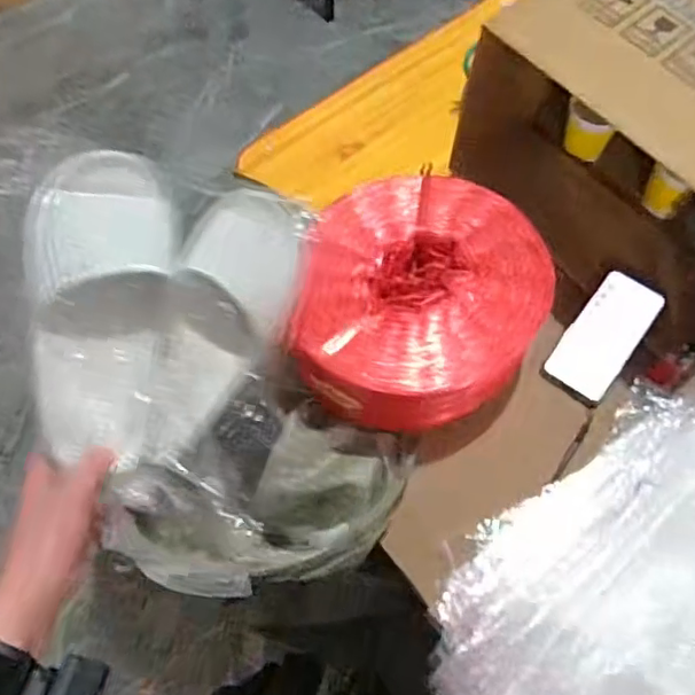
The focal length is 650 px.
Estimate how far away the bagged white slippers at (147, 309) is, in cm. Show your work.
Edges: (125, 151), (125, 468)
Physical size parallel to the image plane ≈ 27.0 cm
Size in pixels = 468 − 151 = 317 px
Distance from the camera = focal length × physical size ÷ size in pixels = 650 × 27.0 ÷ 317 = 55.4 cm
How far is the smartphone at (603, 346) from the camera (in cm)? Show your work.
Edges: (640, 282), (568, 390)
Physical size parallel to the image plane ≈ 15.3 cm
Size in pixels = √((640 − 568)² + (390 − 282)²) = 130 px
Distance from the camera = focal length × physical size ÷ size in pixels = 650 × 15.3 ÷ 130 = 76.5 cm
